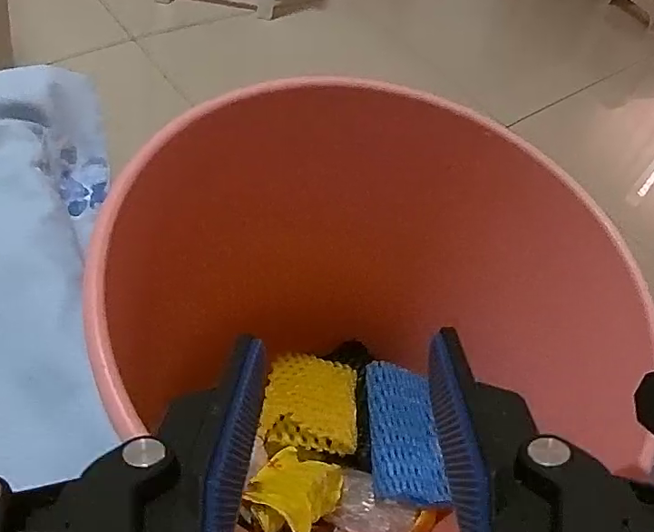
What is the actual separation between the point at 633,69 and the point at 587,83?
386mm

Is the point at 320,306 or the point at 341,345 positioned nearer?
the point at 320,306

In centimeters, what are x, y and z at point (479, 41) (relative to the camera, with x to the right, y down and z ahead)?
(43.4, -63.2, 145.3)

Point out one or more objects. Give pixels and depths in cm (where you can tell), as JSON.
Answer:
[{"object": "yellow foam net sleeve", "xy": [311, 400]}, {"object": "pink bin", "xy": [270, 187], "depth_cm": 25.7}, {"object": "blue foam net sleeve", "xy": [404, 437]}]

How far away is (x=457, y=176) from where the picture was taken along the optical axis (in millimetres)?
274

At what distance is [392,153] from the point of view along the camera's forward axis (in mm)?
271

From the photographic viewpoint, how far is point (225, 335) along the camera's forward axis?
294 millimetres

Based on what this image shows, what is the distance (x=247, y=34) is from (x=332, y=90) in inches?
41.88

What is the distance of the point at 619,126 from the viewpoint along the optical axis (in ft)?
4.545

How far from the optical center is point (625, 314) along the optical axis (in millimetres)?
219

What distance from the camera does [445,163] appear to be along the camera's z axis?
0.272 meters

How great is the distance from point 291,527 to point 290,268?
0.454ft

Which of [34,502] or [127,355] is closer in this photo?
[34,502]

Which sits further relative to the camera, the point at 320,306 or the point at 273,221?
the point at 320,306

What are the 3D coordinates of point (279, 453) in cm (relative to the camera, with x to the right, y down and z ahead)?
(-2.6, 10.2, 29.1)

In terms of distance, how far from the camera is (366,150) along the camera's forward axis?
0.877 ft

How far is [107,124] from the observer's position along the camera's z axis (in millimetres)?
926
